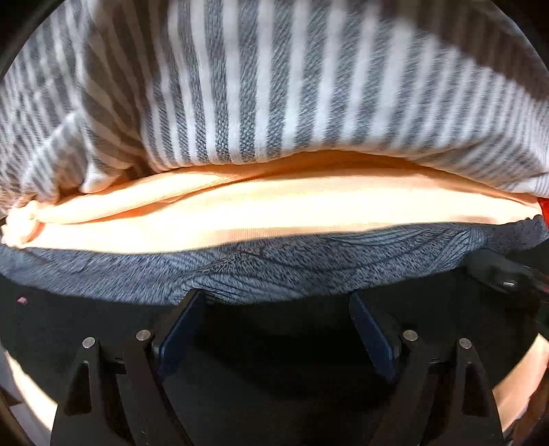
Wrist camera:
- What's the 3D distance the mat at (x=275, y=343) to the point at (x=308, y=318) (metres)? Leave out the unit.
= 0.023
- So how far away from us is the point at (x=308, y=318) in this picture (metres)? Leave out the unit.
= 0.108
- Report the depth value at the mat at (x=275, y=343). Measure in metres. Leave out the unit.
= 0.105
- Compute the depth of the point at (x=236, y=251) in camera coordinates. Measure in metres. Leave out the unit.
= 0.115
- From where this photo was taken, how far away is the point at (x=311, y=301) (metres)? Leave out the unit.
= 0.111
